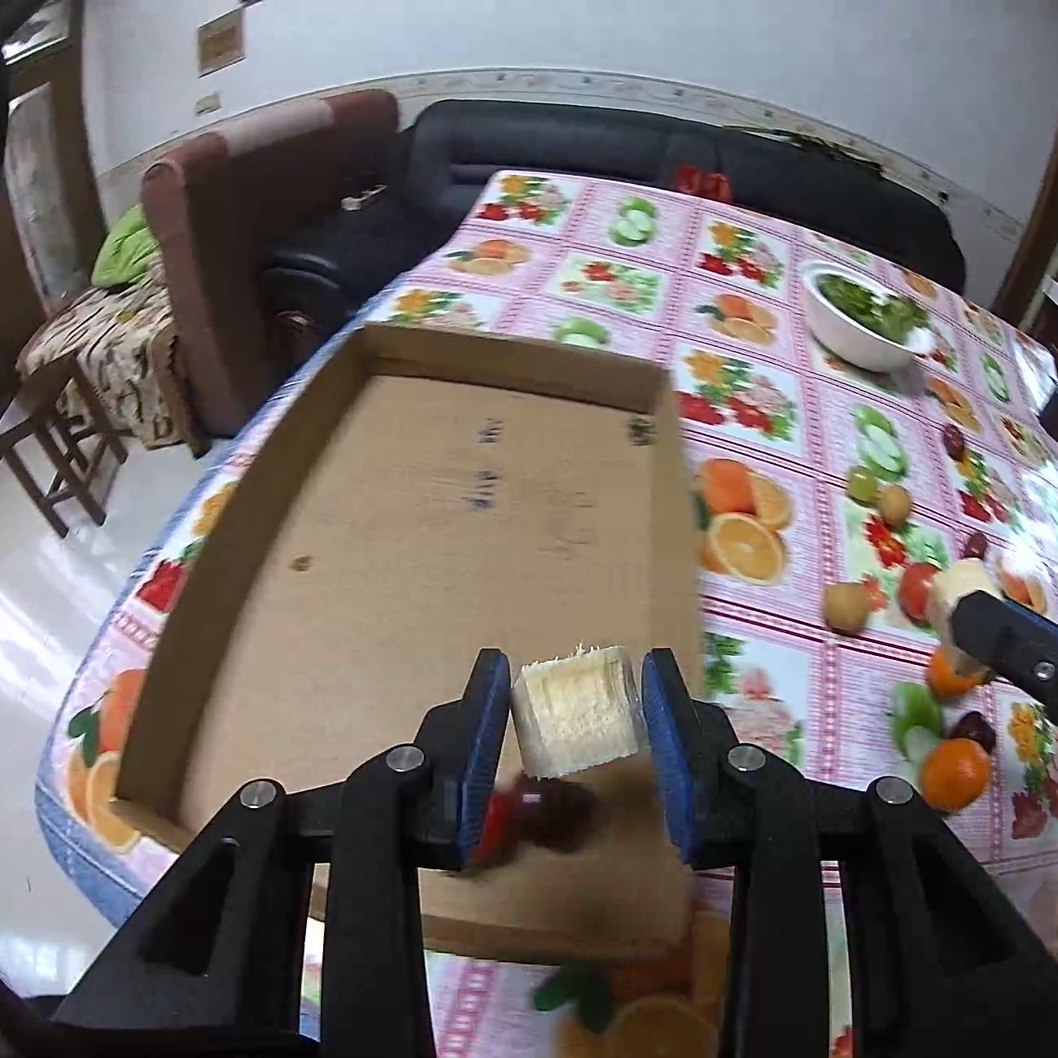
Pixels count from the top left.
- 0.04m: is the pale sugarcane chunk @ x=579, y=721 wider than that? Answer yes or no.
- no
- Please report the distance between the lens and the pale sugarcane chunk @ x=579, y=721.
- 10cm
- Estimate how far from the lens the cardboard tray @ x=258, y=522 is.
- 21cm
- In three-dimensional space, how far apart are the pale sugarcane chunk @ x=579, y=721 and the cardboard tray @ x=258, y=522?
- 20cm
